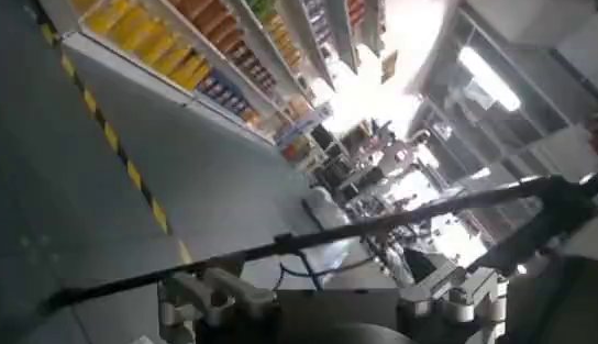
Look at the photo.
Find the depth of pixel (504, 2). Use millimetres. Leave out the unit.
4085
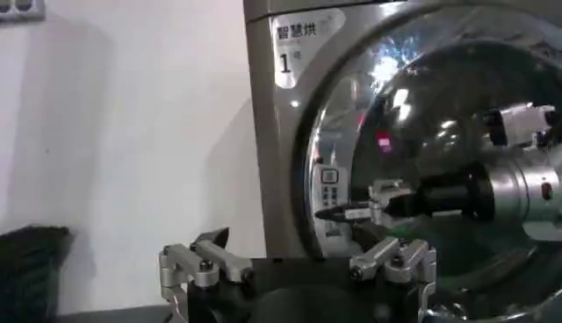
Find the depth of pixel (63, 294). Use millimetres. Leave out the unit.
1249
